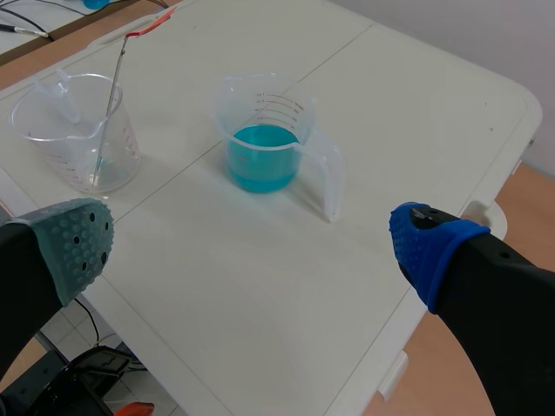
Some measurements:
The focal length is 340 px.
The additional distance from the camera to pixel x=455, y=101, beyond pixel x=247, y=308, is 14.4 centimetres.
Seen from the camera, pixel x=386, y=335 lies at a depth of 28.9 centimetres.
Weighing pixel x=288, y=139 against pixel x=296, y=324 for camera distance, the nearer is pixel x=296, y=324.
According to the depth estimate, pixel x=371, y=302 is 30.4 centimetres from the camera.
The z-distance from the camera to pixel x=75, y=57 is 47.2 centimetres.
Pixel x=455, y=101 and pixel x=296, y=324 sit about 35.9 centimetres from each other.
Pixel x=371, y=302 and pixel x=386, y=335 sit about 3.0 centimetres from each other.
